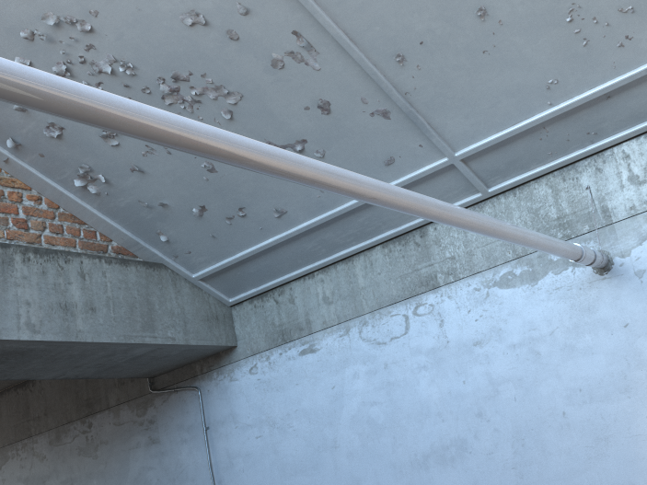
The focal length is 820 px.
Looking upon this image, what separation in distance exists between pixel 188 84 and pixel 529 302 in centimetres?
258

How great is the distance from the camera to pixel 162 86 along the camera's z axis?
5.07 meters

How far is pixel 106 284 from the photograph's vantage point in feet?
19.8

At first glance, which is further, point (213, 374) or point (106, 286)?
point (213, 374)

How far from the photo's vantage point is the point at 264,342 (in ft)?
22.0

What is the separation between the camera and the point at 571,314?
16.8 ft

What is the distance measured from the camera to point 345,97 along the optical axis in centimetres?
501

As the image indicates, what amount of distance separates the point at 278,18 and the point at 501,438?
299cm

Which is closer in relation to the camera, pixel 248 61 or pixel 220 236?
pixel 248 61

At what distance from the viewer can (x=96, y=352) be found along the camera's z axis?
6094mm

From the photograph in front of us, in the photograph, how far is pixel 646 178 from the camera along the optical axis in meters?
4.93

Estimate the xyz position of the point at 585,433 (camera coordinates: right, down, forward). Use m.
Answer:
(1.63, 1.18, 4.96)

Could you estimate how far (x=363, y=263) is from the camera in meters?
6.18

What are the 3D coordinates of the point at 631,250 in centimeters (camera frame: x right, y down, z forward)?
(189, 5, 493)

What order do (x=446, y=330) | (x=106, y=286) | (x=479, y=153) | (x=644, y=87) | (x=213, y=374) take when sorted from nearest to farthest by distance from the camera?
(x=644, y=87) < (x=479, y=153) < (x=446, y=330) < (x=106, y=286) < (x=213, y=374)

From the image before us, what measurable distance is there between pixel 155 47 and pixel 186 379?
11.0 ft

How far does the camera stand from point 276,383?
21.5ft

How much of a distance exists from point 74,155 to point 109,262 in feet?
2.88

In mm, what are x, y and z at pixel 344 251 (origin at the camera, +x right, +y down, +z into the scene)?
(162, 71, 6220)

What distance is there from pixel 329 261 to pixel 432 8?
2.41 metres

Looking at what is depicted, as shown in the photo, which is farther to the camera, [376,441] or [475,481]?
[376,441]

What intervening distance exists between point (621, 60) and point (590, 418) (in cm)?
215

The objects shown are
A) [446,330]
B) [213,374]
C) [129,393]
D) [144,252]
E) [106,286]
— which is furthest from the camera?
[129,393]
